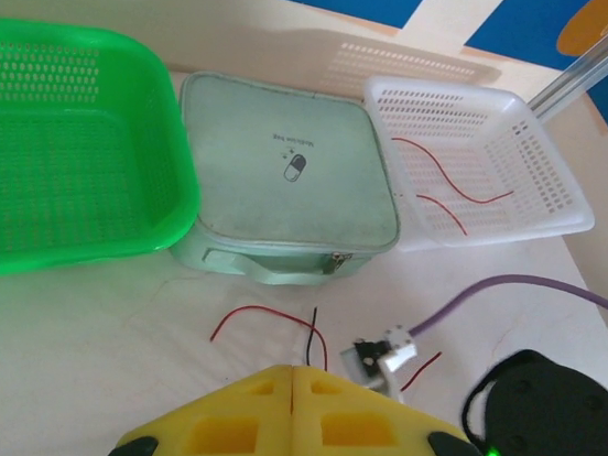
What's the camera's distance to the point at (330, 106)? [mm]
558

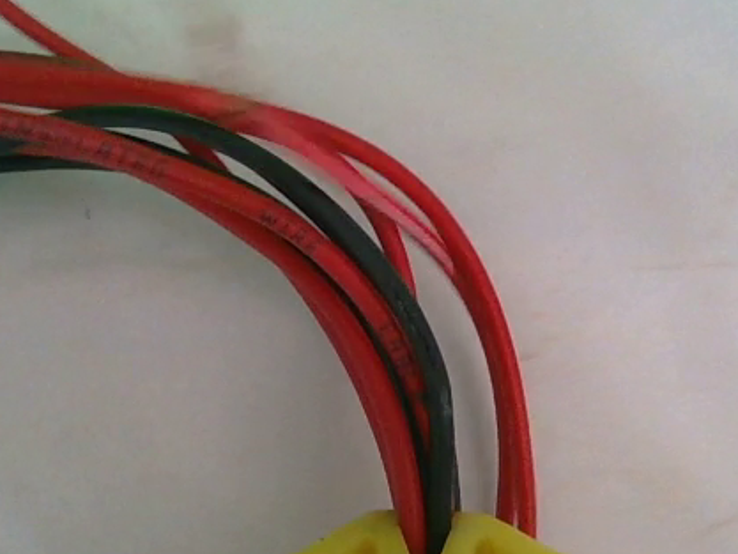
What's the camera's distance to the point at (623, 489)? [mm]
119

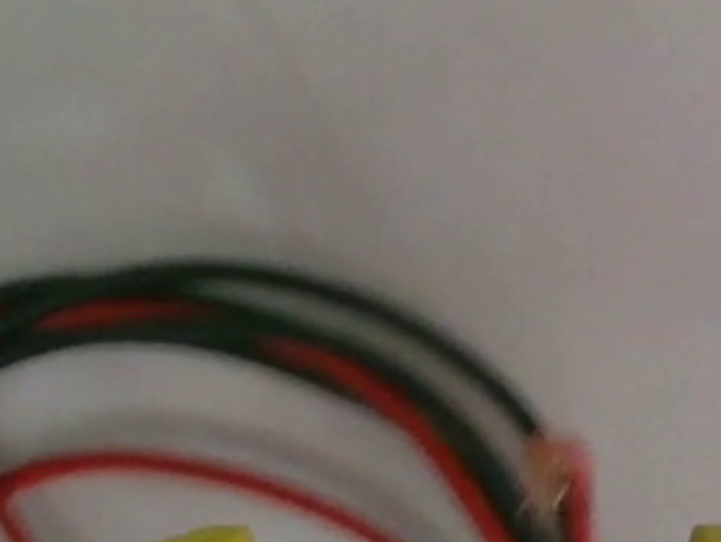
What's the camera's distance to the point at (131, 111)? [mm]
154

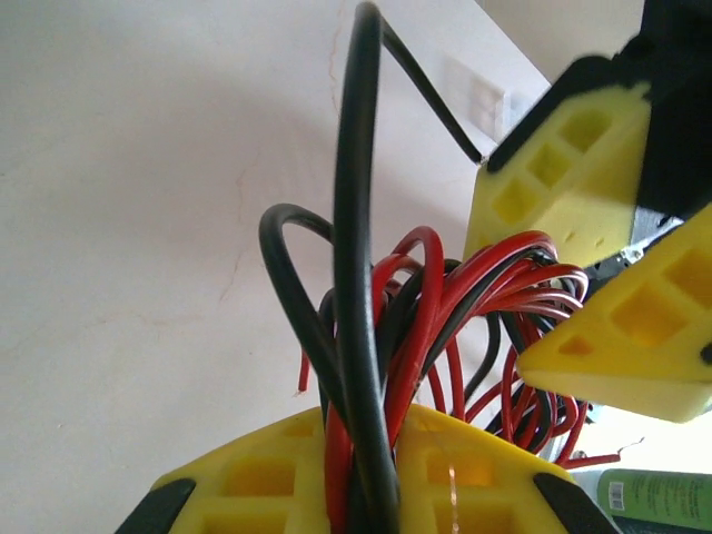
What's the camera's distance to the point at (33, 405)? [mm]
204

